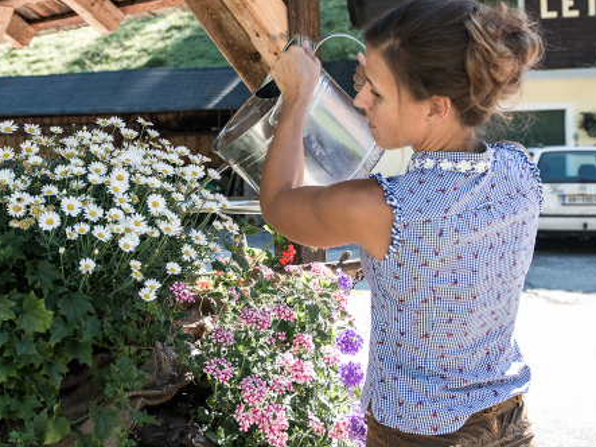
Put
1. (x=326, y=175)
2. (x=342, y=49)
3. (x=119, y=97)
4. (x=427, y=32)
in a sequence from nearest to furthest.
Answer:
(x=427, y=32)
(x=326, y=175)
(x=119, y=97)
(x=342, y=49)

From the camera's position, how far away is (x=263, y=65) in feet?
9.22

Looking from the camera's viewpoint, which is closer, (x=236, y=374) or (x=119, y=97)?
(x=236, y=374)

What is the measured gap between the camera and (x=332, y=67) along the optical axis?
12.4m

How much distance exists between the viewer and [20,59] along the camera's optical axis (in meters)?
22.1

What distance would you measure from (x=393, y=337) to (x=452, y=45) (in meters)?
0.45

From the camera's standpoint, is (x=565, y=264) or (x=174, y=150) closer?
(x=174, y=150)

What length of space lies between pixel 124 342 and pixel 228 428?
0.38 m

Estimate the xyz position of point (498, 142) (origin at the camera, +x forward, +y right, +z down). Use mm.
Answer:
(1400, 366, -150)

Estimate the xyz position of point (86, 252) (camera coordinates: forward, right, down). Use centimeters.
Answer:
(146, -41, 6)

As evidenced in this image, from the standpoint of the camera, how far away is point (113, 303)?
1.55 m

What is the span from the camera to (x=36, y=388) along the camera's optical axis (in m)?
1.41

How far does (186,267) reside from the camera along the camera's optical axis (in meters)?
1.63

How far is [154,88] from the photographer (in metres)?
13.4

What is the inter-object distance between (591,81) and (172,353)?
12.9 metres

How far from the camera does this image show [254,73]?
2.82 meters

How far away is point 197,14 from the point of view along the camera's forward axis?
2974mm

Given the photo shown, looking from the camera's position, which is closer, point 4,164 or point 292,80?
point 292,80

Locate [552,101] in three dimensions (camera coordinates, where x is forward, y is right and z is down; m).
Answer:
(13.27, 4.39, -2.11)

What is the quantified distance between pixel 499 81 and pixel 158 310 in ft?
2.61

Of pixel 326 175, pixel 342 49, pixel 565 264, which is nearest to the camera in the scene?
pixel 326 175

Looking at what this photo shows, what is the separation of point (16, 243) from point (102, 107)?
11578 mm

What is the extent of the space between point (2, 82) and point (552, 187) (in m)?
10.4
